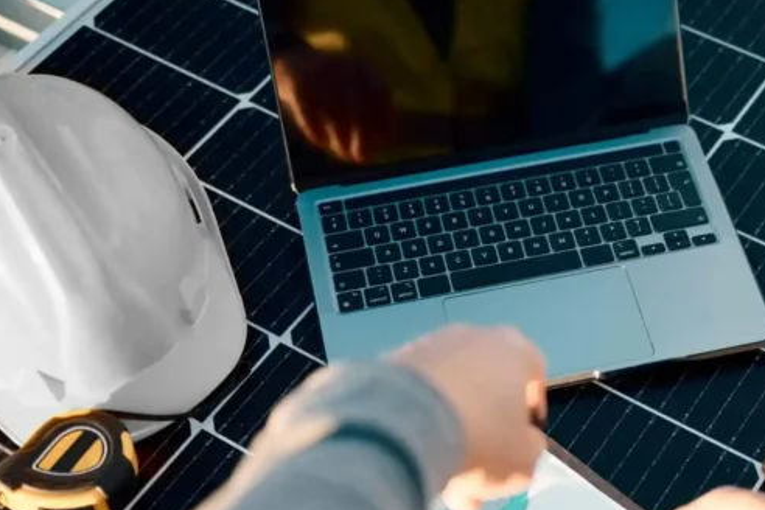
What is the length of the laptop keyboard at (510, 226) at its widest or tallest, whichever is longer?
Roughly 260 mm
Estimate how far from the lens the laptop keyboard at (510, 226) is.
Roughly 1235 mm
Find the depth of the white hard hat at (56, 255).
Roughly 1069 mm
